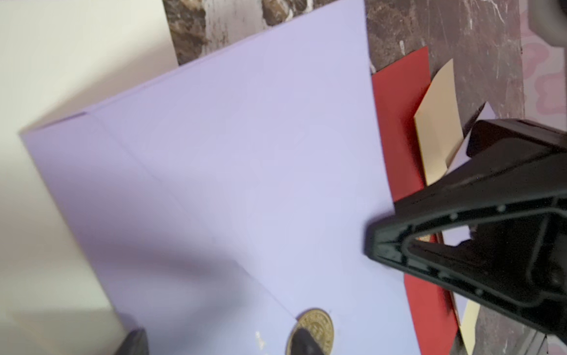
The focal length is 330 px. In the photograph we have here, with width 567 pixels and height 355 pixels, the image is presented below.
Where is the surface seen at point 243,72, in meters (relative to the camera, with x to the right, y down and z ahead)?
(-0.014, -0.034, 0.111)

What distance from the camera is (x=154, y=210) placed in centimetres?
9.4

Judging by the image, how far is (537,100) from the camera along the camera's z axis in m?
0.684

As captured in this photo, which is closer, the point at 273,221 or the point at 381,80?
the point at 273,221

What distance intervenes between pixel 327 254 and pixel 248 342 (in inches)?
1.75

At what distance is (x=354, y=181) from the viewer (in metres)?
0.137

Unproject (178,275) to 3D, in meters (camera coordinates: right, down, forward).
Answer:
(-0.034, 0.029, 0.101)

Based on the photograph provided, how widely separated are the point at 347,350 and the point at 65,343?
123 mm

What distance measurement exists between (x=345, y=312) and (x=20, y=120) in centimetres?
14.0

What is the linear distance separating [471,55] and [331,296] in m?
0.336

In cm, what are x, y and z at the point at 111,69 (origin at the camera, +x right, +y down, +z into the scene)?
(-5.0, -2.9, 8.7)

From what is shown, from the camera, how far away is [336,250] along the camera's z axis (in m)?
0.142

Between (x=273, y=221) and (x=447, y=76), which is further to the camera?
(x=447, y=76)

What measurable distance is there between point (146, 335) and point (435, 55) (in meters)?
0.297

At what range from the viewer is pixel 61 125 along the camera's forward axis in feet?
0.250

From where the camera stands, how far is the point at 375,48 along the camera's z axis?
21.6 centimetres

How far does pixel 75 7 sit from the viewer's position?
0.260 feet

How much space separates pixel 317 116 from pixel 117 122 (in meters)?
0.068

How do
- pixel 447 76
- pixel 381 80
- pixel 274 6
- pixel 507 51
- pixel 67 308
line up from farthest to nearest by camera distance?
pixel 507 51, pixel 447 76, pixel 381 80, pixel 274 6, pixel 67 308

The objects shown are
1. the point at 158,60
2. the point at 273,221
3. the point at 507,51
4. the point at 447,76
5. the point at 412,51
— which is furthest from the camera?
the point at 507,51

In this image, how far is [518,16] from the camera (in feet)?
1.970

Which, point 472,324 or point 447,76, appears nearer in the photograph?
point 447,76

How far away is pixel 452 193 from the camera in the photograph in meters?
0.144
